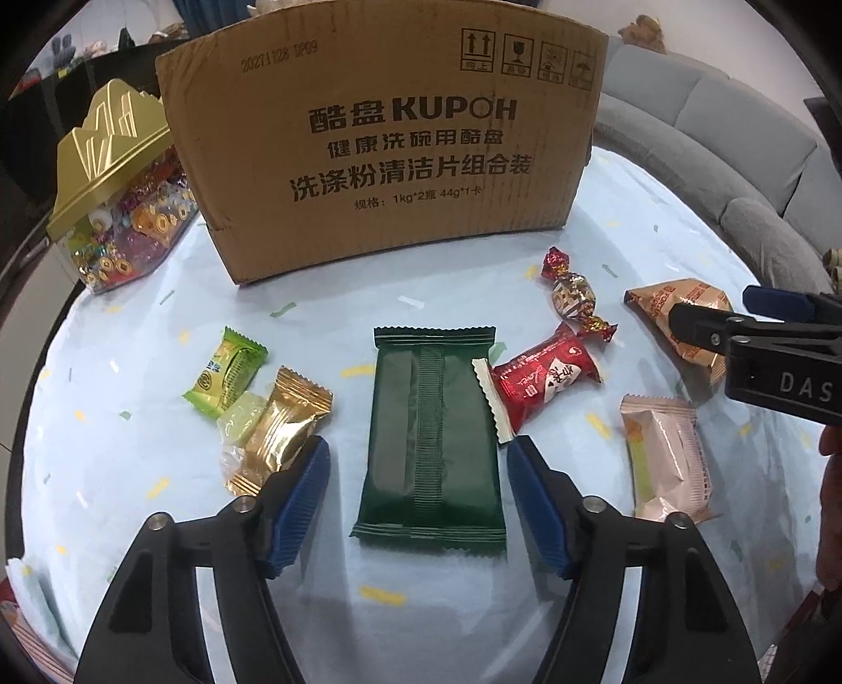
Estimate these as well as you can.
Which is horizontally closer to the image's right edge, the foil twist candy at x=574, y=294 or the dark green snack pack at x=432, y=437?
the foil twist candy
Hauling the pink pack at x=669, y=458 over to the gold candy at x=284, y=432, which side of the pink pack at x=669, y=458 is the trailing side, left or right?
right
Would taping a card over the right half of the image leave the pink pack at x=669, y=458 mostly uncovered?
no
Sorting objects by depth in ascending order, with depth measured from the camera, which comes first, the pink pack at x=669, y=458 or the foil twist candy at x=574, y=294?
the pink pack
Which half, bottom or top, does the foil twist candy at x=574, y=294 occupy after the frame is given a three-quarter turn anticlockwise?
bottom
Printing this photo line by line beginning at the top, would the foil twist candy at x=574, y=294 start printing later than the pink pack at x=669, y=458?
no
